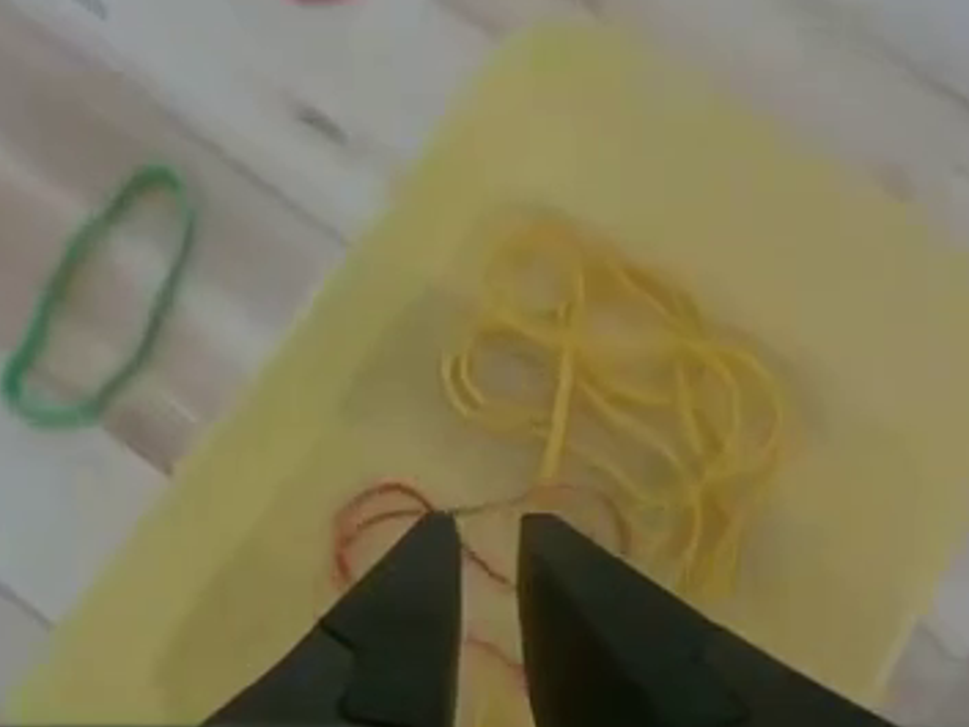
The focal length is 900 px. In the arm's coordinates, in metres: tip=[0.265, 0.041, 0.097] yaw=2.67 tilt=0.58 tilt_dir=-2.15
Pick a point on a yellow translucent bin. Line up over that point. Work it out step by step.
Yellow translucent bin: pixel (594, 133)
Spot straight below the gripper: (414, 569)
Offset right in the image: about 0.053 m
Offset up in the image: about 0.123 m
Image right, in the arm's axes = (cos(yaw), sin(yaw)) = (cos(2.67), sin(2.67)) = (-0.891, 0.454)
Image up, in the arm's axes = (-sin(yaw), cos(yaw)) = (-0.454, -0.891)
Move = offset right * image right + offset up * image up = 0.053 * (-0.891, 0.454) + 0.123 * (-0.454, -0.891) = (-0.103, -0.086) m
New position = tip + move = (0.265, 0.041) + (-0.103, -0.086) = (0.162, -0.045) m
Distance to move = sqrt((-0.103)^2 + (-0.086)^2) = 0.134 m
Lined up before moving (within 0.02 m)? 0.134 >= 0.02, so no
